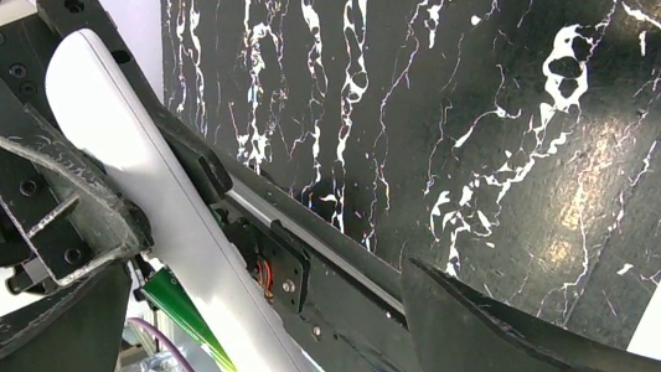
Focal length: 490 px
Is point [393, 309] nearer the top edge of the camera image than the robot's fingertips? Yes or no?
no
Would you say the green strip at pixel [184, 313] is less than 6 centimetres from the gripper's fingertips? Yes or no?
yes
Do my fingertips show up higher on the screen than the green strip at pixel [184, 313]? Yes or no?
yes
